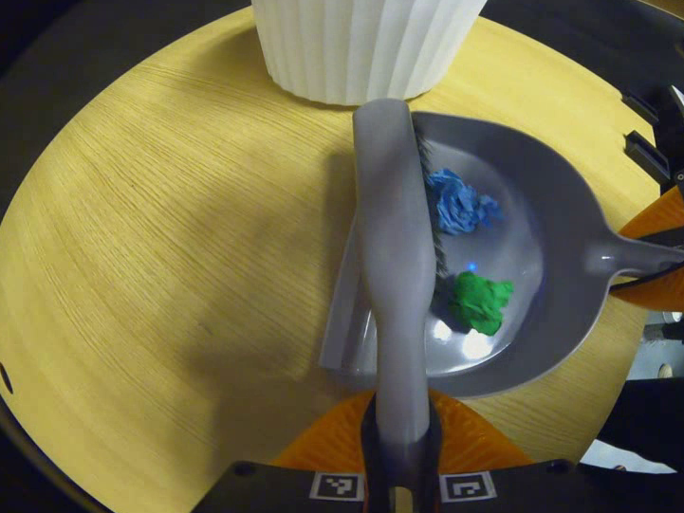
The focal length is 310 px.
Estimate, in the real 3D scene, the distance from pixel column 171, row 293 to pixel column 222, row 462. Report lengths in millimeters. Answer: That's roughly 156 millimeters.
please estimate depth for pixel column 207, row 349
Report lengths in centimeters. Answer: About 19.9 centimeters.
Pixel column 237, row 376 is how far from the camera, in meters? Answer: Depth: 0.193 meters.
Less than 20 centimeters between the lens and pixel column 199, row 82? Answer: No.
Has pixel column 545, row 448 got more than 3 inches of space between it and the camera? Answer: Yes.
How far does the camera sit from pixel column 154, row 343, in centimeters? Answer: Somewhere near 20.1 centimeters.
